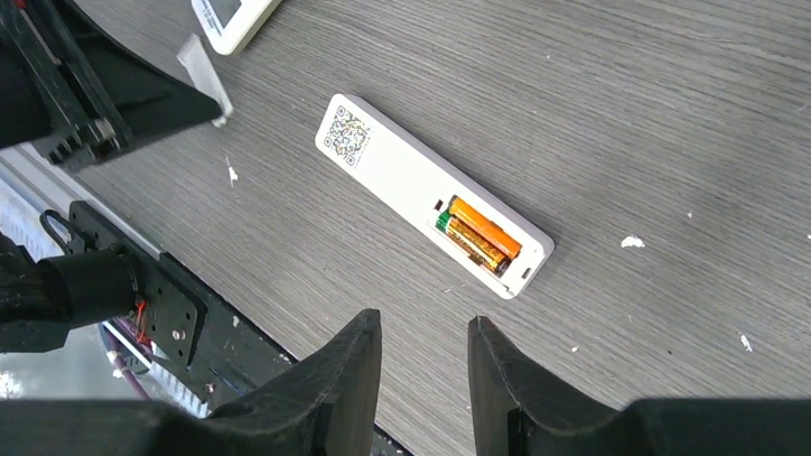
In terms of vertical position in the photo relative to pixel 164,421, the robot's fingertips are further up.
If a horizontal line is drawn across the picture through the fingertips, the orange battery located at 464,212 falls above it.
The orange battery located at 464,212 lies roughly 111 mm from the fingertips.
